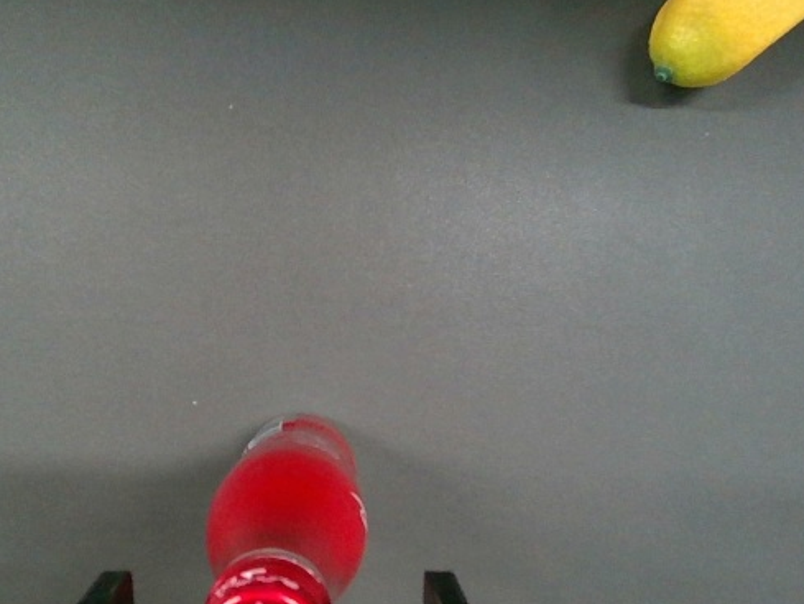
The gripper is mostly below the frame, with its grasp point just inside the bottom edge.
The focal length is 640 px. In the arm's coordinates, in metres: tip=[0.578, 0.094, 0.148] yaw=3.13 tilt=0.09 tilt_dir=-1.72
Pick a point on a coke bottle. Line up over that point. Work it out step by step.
Coke bottle: pixel (281, 557)
Going straight down, the gripper lands at: (270, 593)
Error right in the image ≈ 0.004 m
Error up in the image ≈ 0.017 m
Image right, in the arm's axes = (cos(yaw), sin(yaw)) = (cos(3.13), sin(3.13)) = (-1.000, 0.012)
Image up, in the arm's axes = (-sin(yaw), cos(yaw)) = (-0.012, -1.000)
Move = error right * image right + error up * image up = 0.004 * (-1.000, 0.012) + 0.017 * (-0.012, -1.000) = (-0.004, -0.017) m
Target = tip + move = (0.578, 0.094) + (-0.004, -0.017) = (0.574, 0.077) m
Distance to move = sqrt((-0.004)^2 + (-0.017)^2) = 0.017 m
Lined up before moving (within 0.02 m)? 0.017 < 0.02, so yes
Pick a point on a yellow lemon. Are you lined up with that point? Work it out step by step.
Yellow lemon: pixel (739, 27)
Going straight down, the gripper lands at: (270, 593)
Error right in the image ≈ 0.191 m
Error up in the image ≈ 0.190 m
Image right, in the arm's axes = (cos(yaw), sin(yaw)) = (cos(3.13), sin(3.13)) = (-1.000, 0.012)
Image up, in the arm's axes = (-sin(yaw), cos(yaw)) = (-0.012, -1.000)
Move = error right * image right + error up * image up = 0.191 * (-1.000, 0.012) + 0.190 * (-0.012, -1.000) = (-0.193, -0.188) m
Target = tip + move = (0.578, 0.094) + (-0.193, -0.188) = (0.385, -0.094) m
Distance to move = sqrt((-0.193)^2 + (-0.188)^2) = 0.269 m
Lined up (within 0.02 m)? 0.269 >= 0.02, so no
